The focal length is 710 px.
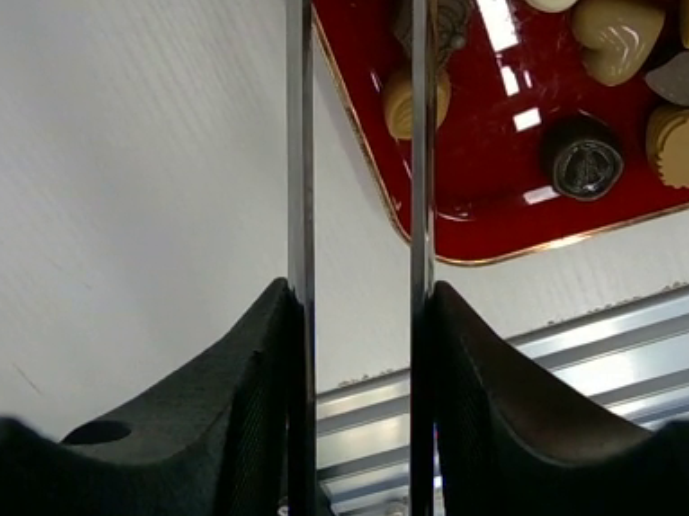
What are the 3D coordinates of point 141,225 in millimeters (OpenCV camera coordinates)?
(-78, -13, 273)

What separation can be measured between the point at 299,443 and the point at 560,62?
0.158m

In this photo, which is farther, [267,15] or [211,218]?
[211,218]

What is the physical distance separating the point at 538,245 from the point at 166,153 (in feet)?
0.449

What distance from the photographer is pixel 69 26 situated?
0.762 feet

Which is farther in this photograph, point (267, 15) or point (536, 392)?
point (267, 15)

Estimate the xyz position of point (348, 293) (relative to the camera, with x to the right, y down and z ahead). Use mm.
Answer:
(2, 14, 286)

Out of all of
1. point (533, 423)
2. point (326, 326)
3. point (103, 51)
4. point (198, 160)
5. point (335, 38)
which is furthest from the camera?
point (326, 326)

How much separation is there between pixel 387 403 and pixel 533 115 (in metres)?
0.146

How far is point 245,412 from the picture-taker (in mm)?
84

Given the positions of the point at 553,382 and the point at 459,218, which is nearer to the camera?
the point at 553,382

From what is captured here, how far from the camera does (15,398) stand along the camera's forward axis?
0.328 m

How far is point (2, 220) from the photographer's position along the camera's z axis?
276 millimetres

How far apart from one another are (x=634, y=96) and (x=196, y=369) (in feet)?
0.618

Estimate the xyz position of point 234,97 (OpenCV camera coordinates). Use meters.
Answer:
(-0.038, -0.055, 0.243)

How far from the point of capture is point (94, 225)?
0.275m

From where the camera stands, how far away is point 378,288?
0.930ft

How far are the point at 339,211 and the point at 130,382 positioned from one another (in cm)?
12.9

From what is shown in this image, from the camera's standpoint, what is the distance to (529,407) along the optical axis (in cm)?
8.5

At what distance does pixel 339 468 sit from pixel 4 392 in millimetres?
156

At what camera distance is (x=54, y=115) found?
250 millimetres

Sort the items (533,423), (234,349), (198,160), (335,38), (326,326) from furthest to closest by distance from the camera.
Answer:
(326,326) → (198,160) → (335,38) → (234,349) → (533,423)

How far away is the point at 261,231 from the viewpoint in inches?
10.70
